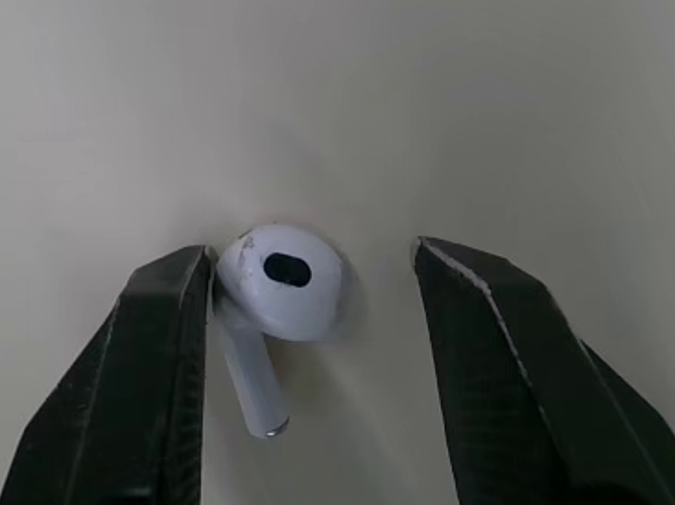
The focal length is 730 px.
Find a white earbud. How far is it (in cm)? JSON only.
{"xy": [279, 288], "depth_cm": 10.4}
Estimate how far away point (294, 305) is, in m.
0.104
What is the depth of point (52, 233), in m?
0.111
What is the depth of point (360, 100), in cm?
10.6
